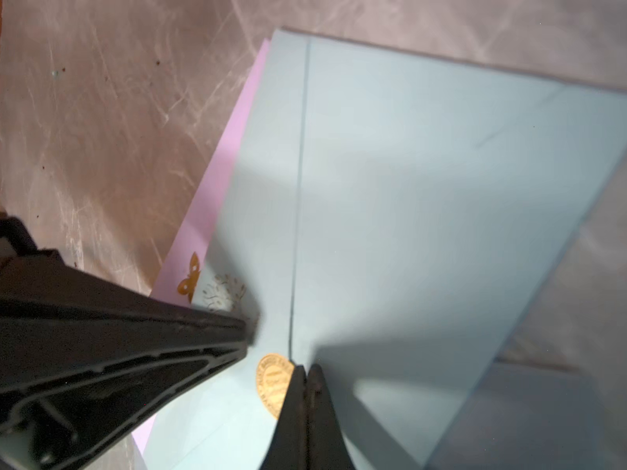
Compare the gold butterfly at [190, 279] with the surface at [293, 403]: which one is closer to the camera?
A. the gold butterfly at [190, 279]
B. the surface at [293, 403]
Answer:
B
